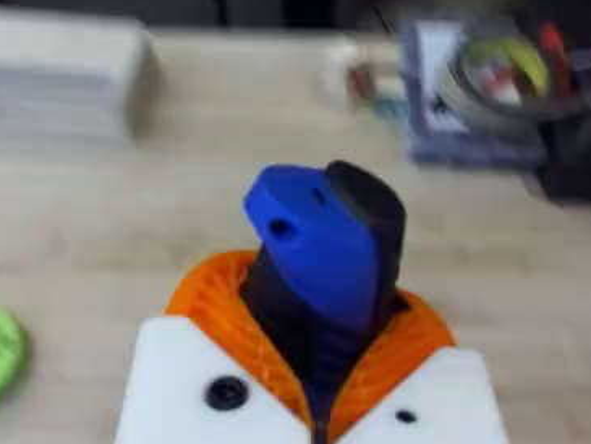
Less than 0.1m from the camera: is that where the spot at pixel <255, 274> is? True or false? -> False
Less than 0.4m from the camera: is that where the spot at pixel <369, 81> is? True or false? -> False
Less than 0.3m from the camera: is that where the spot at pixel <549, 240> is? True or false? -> False
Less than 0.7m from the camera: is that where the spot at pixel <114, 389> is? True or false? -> True
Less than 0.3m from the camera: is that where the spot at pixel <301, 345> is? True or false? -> True
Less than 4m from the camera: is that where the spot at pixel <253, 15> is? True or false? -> True
